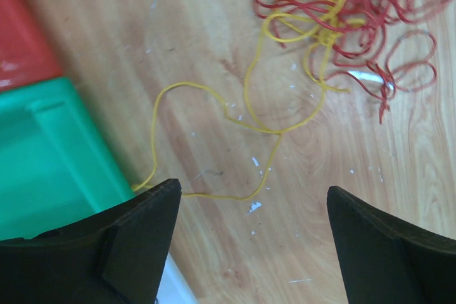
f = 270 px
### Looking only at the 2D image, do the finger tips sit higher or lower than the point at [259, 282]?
In the 2D image, the finger tips appear higher than the point at [259, 282].

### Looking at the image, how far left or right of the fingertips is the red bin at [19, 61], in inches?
Something like 5.7 in to the left.

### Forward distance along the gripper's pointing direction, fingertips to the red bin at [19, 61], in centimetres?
It's 6.5 cm.

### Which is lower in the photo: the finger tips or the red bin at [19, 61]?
The finger tips are lower in the photo.

